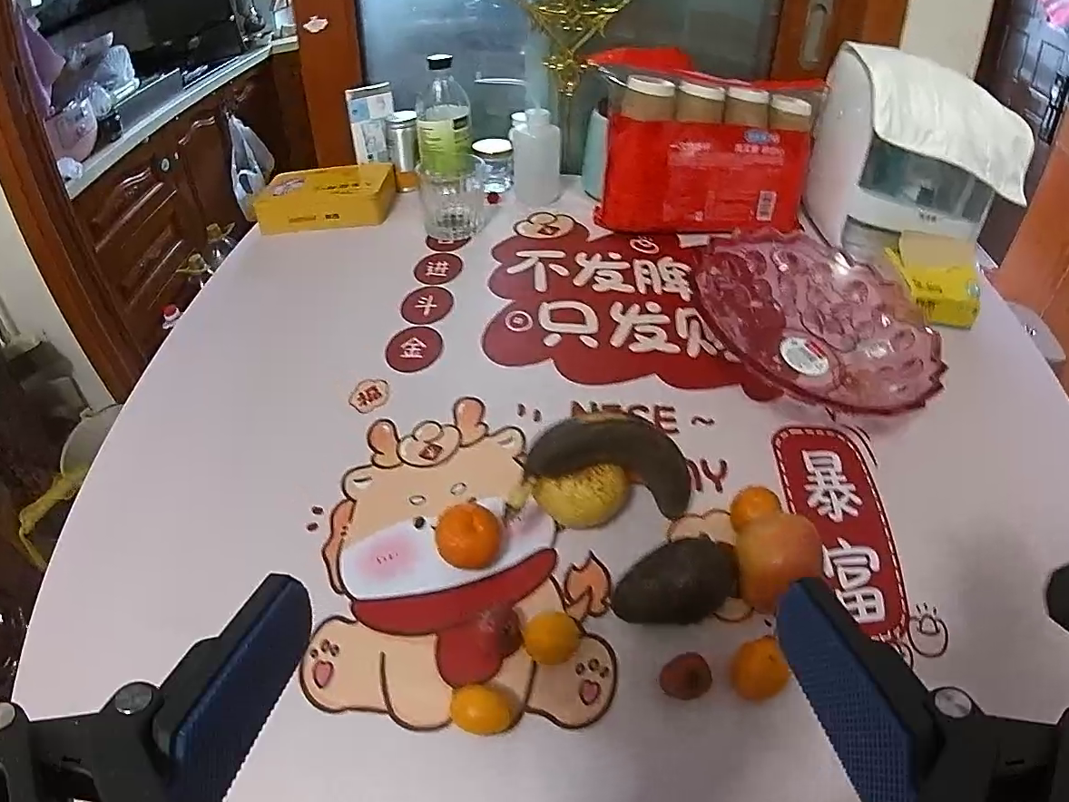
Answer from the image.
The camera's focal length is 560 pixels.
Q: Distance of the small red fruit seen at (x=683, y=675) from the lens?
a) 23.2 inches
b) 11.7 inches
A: b)
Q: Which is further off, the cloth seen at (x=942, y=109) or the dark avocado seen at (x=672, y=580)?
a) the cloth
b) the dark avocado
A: a)
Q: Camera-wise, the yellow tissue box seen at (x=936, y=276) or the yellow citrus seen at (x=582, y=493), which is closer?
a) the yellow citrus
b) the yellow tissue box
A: a)
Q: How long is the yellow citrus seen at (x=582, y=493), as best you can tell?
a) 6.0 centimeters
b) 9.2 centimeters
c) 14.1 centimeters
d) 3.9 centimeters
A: a)
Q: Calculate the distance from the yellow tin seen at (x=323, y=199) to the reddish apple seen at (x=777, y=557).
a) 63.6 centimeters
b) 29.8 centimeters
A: a)
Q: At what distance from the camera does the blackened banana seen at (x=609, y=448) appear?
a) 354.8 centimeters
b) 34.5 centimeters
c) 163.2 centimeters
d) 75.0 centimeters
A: b)
